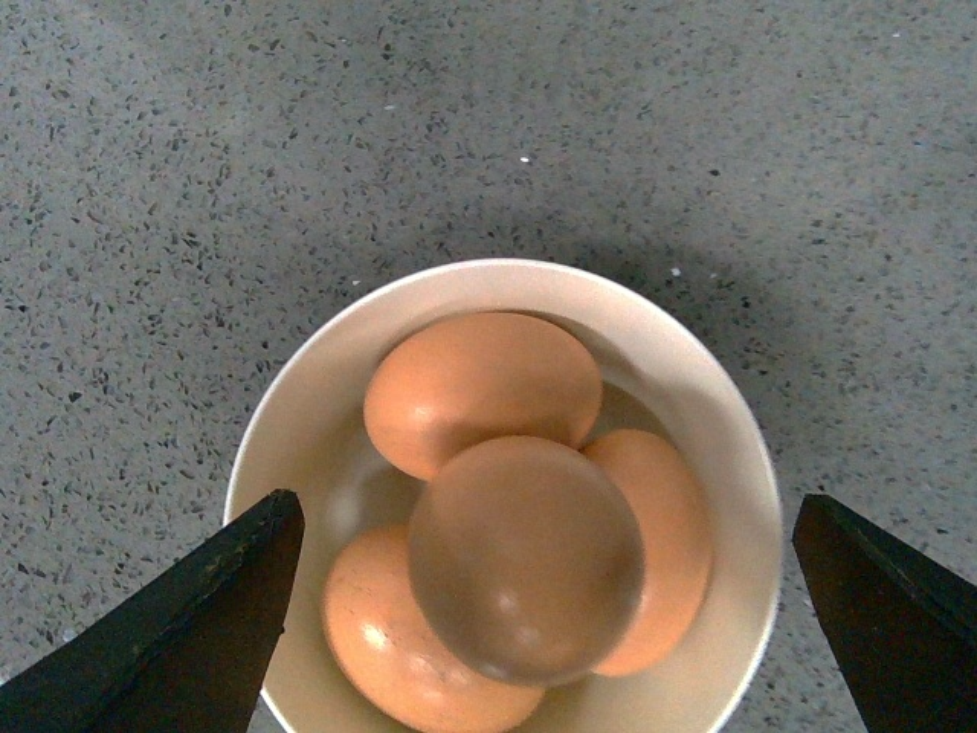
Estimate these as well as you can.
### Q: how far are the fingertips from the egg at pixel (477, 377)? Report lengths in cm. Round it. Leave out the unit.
4

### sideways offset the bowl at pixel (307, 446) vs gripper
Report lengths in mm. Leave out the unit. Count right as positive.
-50

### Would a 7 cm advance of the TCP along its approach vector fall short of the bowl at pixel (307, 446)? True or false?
false

